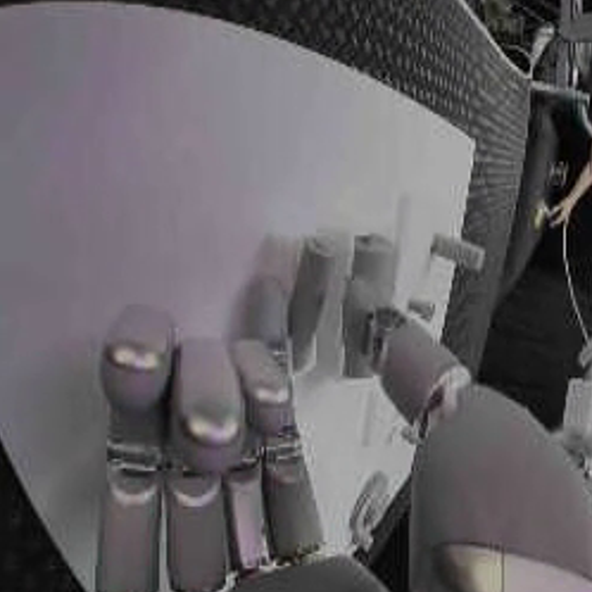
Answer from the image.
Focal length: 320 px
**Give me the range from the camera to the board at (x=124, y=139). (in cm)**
8.6 centimetres.

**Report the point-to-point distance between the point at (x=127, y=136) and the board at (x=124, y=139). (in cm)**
0.1 centimetres.

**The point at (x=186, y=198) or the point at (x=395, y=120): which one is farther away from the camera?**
The point at (x=395, y=120).

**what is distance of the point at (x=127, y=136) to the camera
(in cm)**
8.6 centimetres.

